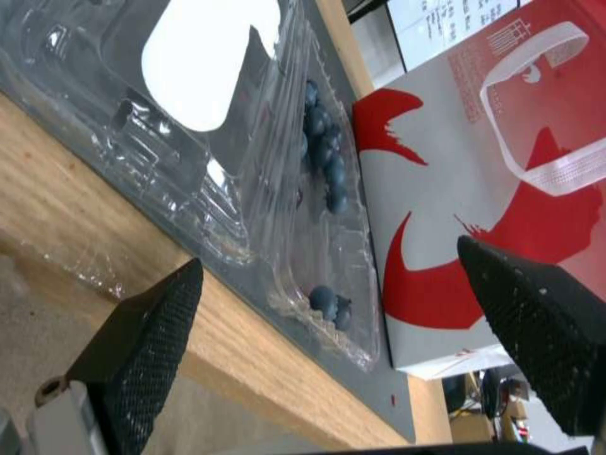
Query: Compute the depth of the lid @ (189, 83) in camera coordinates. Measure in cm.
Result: 15.7
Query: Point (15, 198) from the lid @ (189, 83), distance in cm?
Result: 9.1
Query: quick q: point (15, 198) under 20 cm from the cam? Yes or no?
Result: Yes
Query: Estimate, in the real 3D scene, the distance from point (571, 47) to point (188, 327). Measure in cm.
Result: 40.1
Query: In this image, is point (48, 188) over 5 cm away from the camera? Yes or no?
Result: Yes
